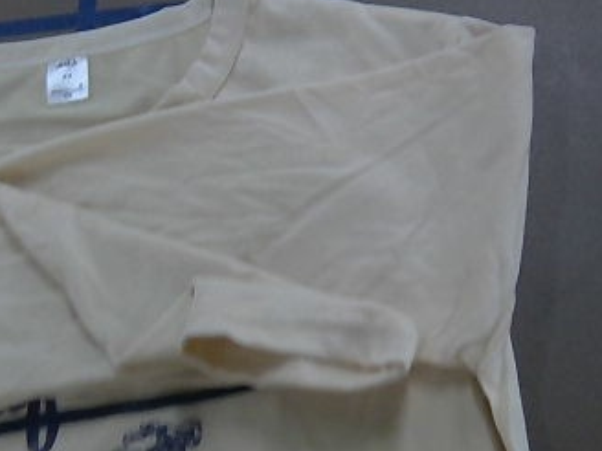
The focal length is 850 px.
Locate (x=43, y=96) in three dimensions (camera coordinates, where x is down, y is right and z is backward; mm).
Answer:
(-66, -131, -444)

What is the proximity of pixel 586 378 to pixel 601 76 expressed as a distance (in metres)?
0.150

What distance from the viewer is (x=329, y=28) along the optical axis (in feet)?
1.431

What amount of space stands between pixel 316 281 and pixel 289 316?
0.020 meters

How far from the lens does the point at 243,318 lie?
37.6 cm

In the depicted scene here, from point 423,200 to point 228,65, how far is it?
125mm

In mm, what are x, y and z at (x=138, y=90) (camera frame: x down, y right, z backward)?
(-68, -82, -438)

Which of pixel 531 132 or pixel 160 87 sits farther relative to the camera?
pixel 160 87

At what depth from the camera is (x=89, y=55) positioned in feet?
1.475

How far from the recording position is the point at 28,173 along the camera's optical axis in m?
0.421

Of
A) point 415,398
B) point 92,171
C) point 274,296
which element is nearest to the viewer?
point 415,398

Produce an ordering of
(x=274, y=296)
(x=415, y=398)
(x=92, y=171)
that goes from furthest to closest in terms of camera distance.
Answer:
(x=92, y=171) > (x=274, y=296) > (x=415, y=398)

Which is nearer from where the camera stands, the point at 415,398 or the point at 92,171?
the point at 415,398

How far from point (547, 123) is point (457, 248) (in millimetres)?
78

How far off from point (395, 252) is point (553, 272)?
0.070 meters

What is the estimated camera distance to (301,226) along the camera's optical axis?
0.393 metres

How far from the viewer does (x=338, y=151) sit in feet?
1.336

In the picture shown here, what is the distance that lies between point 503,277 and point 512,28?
5.09 inches

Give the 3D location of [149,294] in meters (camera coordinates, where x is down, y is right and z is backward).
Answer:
(0.031, -0.069, -0.389)

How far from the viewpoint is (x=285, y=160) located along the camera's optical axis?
1.341 feet

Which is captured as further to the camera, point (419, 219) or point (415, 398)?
point (419, 219)

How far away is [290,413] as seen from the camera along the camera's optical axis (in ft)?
1.167

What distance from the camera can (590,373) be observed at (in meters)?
0.346
